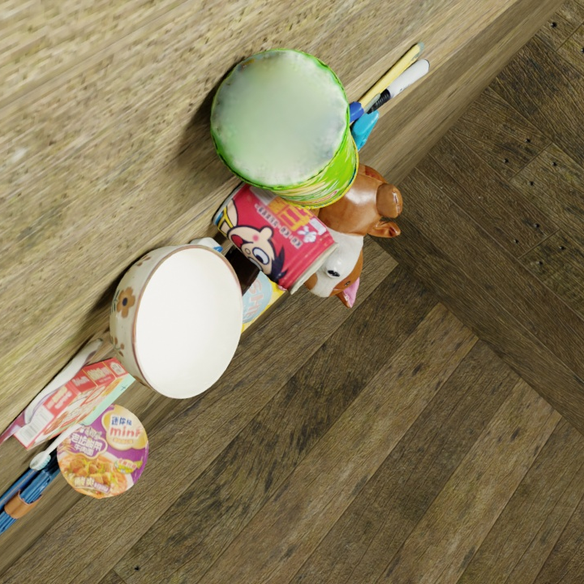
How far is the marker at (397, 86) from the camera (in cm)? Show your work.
Opposite edges: (366, 108), (429, 63)
Physical span parallel to the image plane ≈ 8.6 cm
Span in pixels = sqrt((429 - 366)^2 + (108 - 63)^2) = 77 px
Focal length ≈ 740 px
Depth = focal length * physical span / span in pixels = 740 * 8.6 / 77 = 82.6 cm
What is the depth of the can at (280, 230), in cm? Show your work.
Opposite edges: (233, 190), (317, 269)
Physical span parallel to the image plane ≈ 10.0 cm
Span in pixels = sqrt((317 - 233)^2 + (269 - 190)^2) = 115 px
Depth = focal length * physical span / span in pixels = 740 * 10.0 / 115 = 64.3 cm
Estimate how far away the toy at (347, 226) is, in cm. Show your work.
Opposite edges: (385, 180), (310, 292)
Physical span parallel to the image plane ≈ 18.1 cm
Span in pixels = sqrt((385 - 310)^2 + (292 - 180)^2) = 135 px
Depth = focal length * physical span / span in pixels = 740 * 18.1 / 135 = 99.2 cm
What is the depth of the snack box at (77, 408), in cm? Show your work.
Opposite edges: (22, 444), (119, 363)
Physical span parallel to the image plane ≈ 12.4 cm
Span in pixels = sqrt((119 - 22)^2 + (444 - 363)^2) = 126 px
Depth = focal length * physical span / span in pixels = 740 * 12.4 / 126 = 72.8 cm
